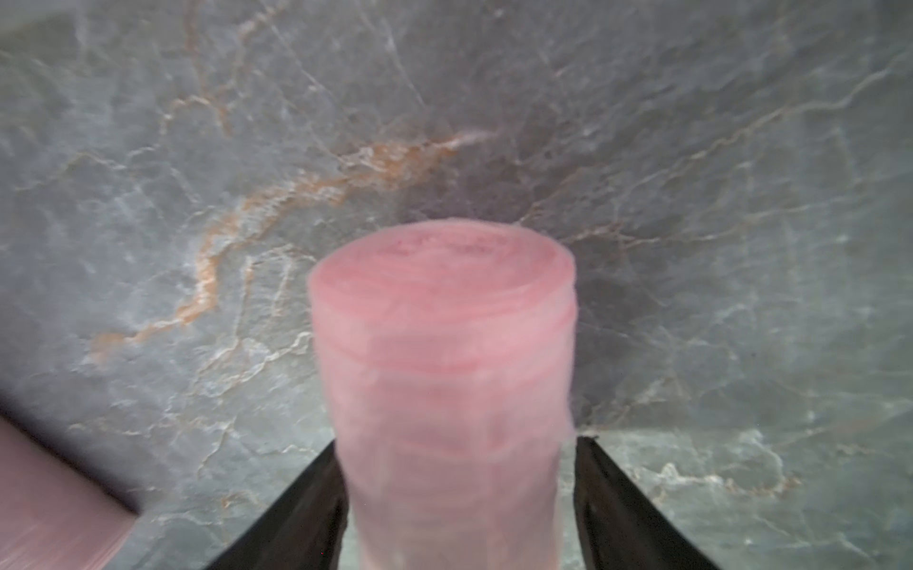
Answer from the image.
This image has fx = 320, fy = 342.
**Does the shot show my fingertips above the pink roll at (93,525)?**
yes

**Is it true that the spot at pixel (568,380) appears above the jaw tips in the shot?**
yes

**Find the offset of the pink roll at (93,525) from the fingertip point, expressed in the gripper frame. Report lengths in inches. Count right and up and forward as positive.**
[-6.8, -3.1, +0.9]

